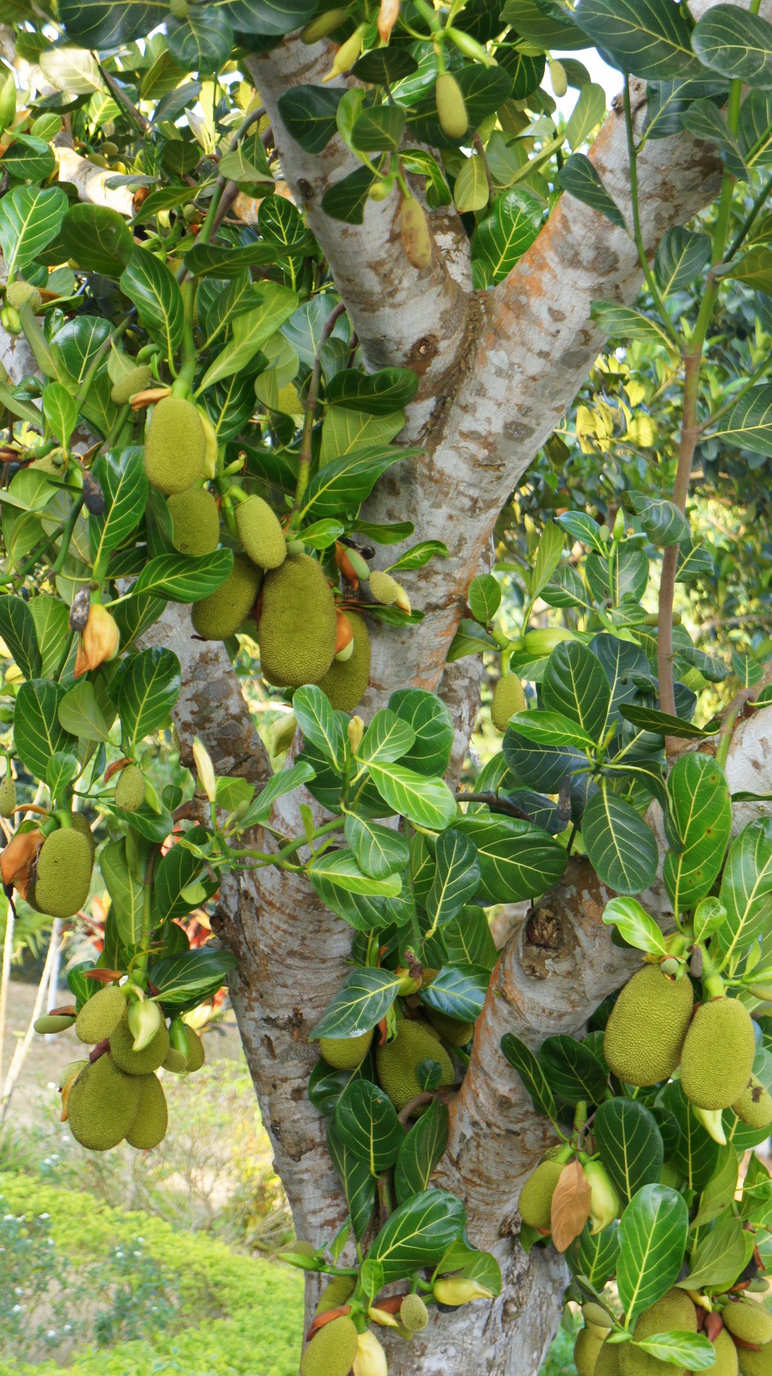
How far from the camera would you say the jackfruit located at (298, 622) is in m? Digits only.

1.62

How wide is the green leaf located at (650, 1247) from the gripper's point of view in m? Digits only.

0.07

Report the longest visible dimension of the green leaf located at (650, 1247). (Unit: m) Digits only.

0.14

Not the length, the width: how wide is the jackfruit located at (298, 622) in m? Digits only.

0.08

